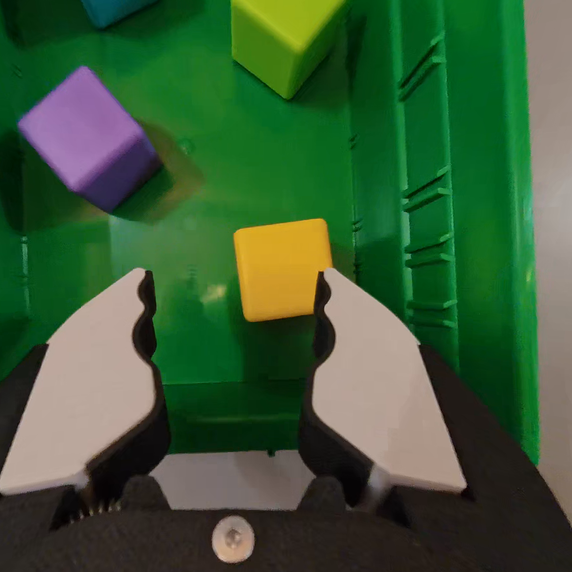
Operator: Is the surface at (175, 238) at less than 400 millimetres from the camera? True or false?
Robot: True
Operator: Estimate depth: the surface at (157, 357). Say it as you would aloud.
Robot: One hundred eighty-five millimetres
Operator: Is it the case that the surface at (563, 87) is closer to the camera than the surface at (222, 19)? True or false?
Robot: False
Operator: What distance separates the surface at (446, 177) from the camera? Say it as you would aloud.
Robot: One hundred thirty-three millimetres
Operator: Which is further into the scene, the surface at (111, 428) or the surface at (401, 287)?
Robot: The surface at (401, 287)
Operator: Estimate how far the surface at (157, 357) lies from the surface at (222, 19) in the physical scene. Say it as you would aloud.
Robot: One hundred ninety-one millimetres
Operator: What's the straight distance from the surface at (111, 428) over to the surface at (563, 87)? Say it as you would aloud.
Robot: Two hundred eighty-seven millimetres
